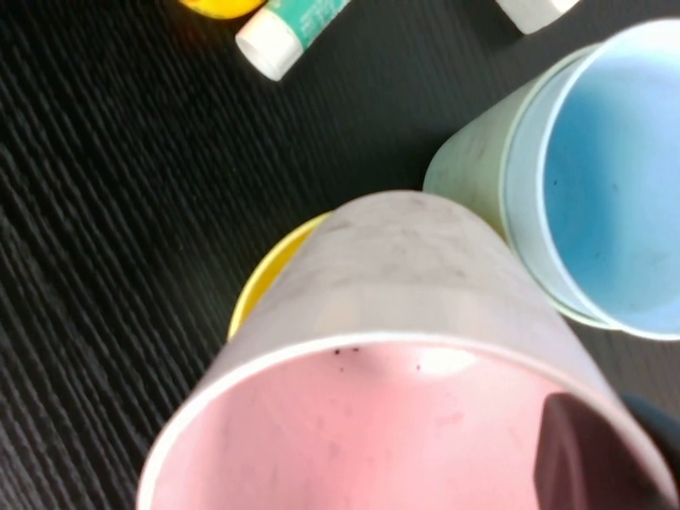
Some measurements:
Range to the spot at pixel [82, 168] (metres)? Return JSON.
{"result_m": 0.219}

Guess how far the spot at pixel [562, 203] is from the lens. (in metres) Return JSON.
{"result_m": 0.248}

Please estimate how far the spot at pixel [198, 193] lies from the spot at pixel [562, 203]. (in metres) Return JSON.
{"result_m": 0.137}

